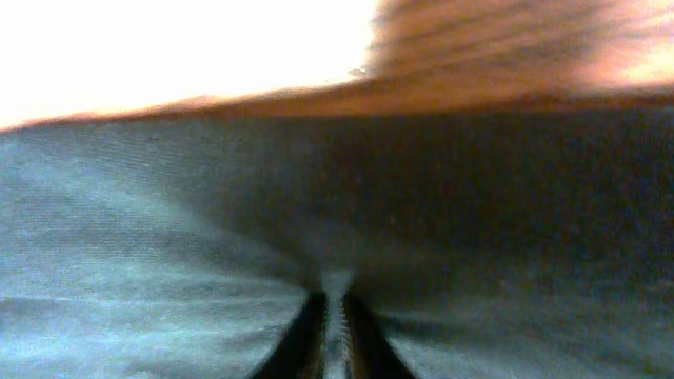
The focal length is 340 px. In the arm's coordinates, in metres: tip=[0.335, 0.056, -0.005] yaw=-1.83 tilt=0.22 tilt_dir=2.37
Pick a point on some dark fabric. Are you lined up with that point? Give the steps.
Dark fabric: at (490, 217)
Where the gripper would land: (334, 302)
Offset right in the image ≈ 0.034 m
Offset up in the image ≈ 0.035 m
Image right, in the arm's axes = (cos(yaw), sin(yaw)) = (cos(-1.83), sin(-1.83)) = (-0.256, -0.967)
Image up, in the arm's axes = (-sin(yaw), cos(yaw)) = (0.967, -0.256)
Move = offset right × image right + offset up × image up = 0.034 × (-0.256, -0.967) + 0.035 × (0.967, -0.256) = (0.025, -0.042) m
Goal = tip + move = (0.335, 0.056) + (0.025, -0.042) = (0.360, 0.014) m
Distance to move = √(0.025² + (-0.042)²) = 0.049 m
Lined up (within 0.02 m)? 0.049 ≥ 0.02, so no
